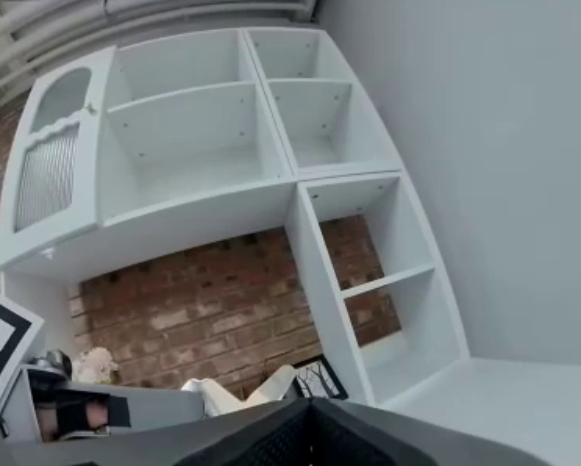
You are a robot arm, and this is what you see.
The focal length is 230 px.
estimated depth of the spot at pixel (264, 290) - 0.717 meters
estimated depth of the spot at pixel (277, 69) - 0.877 meters
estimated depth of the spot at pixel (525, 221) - 0.479 meters
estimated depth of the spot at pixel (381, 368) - 0.554 meters
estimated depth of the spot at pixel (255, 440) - 0.057 meters
